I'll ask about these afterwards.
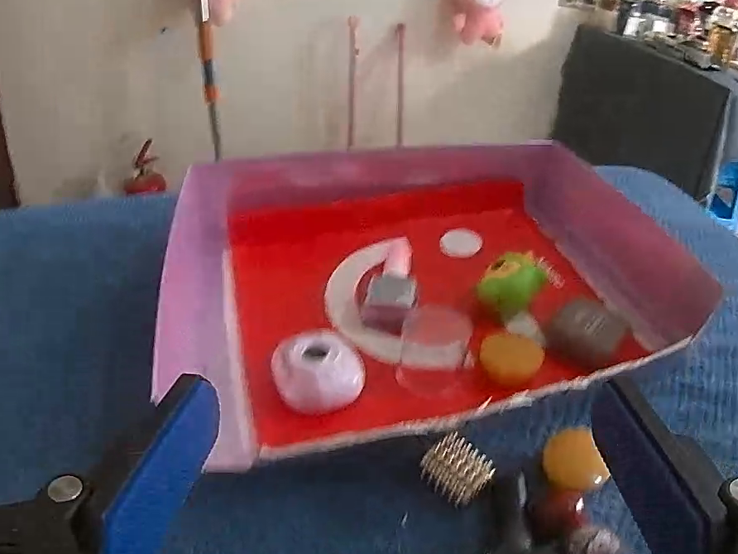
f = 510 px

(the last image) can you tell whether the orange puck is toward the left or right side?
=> Right.
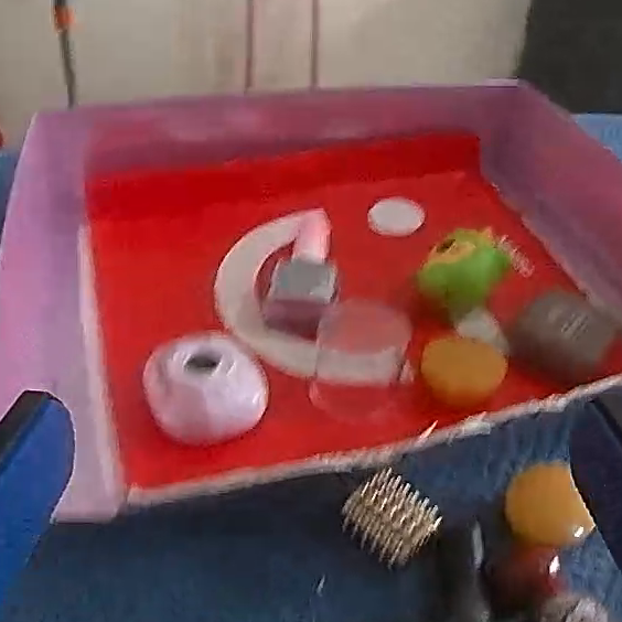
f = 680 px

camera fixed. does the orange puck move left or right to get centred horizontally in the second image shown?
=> Left.
